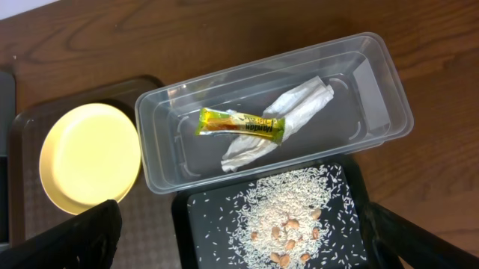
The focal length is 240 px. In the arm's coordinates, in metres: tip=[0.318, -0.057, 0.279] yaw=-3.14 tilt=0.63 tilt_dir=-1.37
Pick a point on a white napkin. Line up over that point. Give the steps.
White napkin: at (300, 103)
Where the gripper would land: (264, 191)
Offset right in the image ≈ 0.056 m
Offset up in the image ≈ 0.131 m
Image right, in the arm's axes = (cos(yaw), sin(yaw)) = (cos(-3.14), sin(-3.14)) = (-1.000, -0.002)
Image up, in the arm's axes = (-sin(yaw), cos(yaw)) = (0.002, -1.000)
Move = offset right * image right + offset up * image up = 0.056 * (-1.000, -0.002) + 0.131 * (0.002, -1.000) = (-0.056, -0.131) m
New position = tip + move = (0.318, -0.057) + (-0.056, -0.131) = (0.262, -0.188) m
Length of the move = sqrt((-0.056)^2 + (-0.131)^2) = 0.142 m
Already lined up (within 0.02 m)? 0.142 >= 0.02, so no
